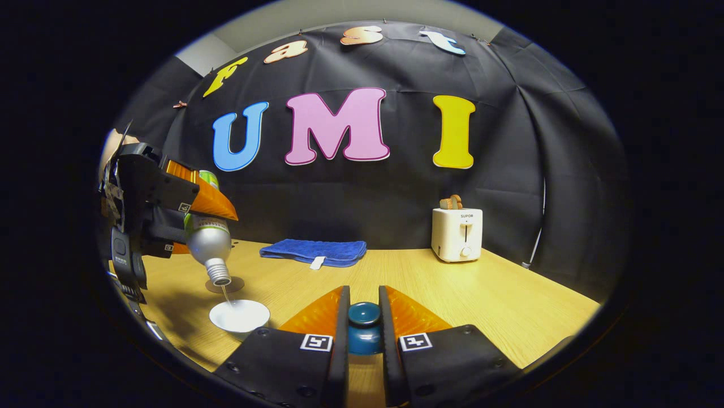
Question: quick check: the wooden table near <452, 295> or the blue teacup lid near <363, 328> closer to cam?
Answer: the blue teacup lid

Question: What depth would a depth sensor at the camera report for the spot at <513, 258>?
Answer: 0.516m

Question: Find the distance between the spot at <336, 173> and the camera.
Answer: 0.628m

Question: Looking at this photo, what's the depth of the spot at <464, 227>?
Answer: 0.442m

